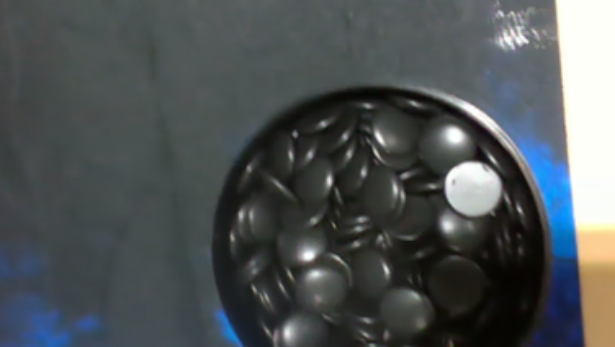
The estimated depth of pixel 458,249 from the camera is 0.27 m.
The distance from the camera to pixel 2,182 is 0.37 m.
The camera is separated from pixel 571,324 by 0.31 m.
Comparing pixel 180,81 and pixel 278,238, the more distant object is pixel 180,81.
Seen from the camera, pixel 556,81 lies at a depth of 0.30 m.
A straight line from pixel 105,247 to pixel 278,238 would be 0.11 m long.
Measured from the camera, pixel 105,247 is 0.36 m away.
